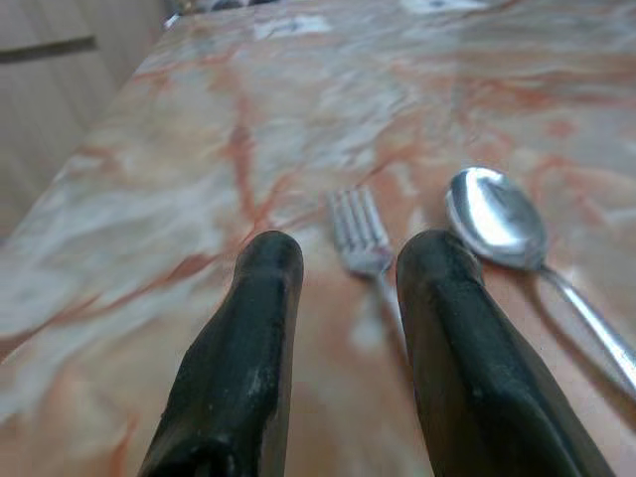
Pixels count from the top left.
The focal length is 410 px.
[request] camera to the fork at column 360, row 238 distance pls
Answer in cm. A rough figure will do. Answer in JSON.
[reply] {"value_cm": 20}
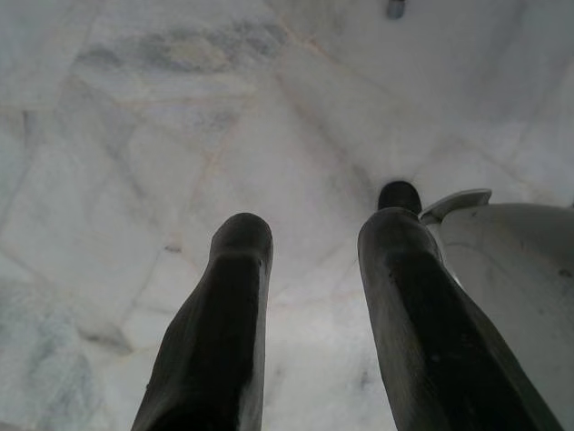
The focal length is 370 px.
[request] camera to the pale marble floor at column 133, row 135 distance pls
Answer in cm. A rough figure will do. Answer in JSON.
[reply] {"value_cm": 65}
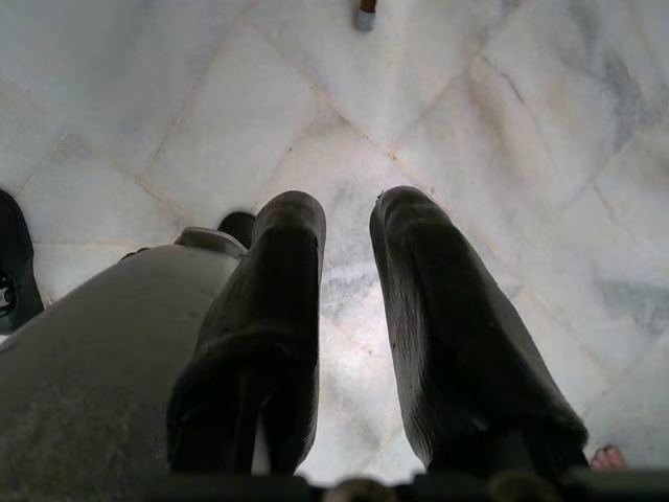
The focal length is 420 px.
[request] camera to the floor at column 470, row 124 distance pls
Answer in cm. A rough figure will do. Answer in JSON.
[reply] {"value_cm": 64}
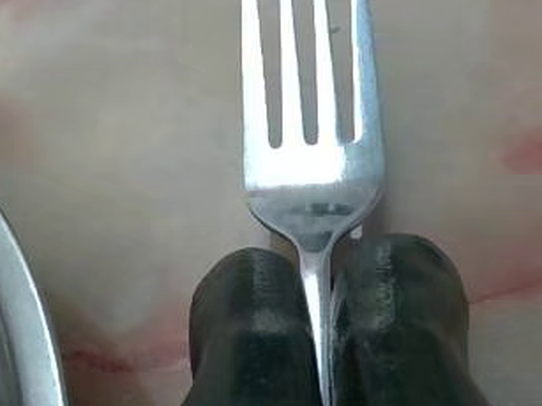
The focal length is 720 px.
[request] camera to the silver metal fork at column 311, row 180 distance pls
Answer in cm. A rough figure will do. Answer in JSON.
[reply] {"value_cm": 12}
